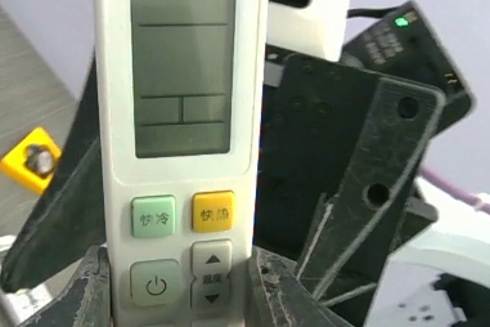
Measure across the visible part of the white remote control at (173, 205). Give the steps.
Physical span ≈ 3.5 cm
Endpoints: (104, 205), (254, 205)
Span in pixels = 254 − 104 = 150 px
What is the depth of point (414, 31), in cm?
26.8
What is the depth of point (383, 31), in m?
0.276
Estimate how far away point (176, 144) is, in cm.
12.3
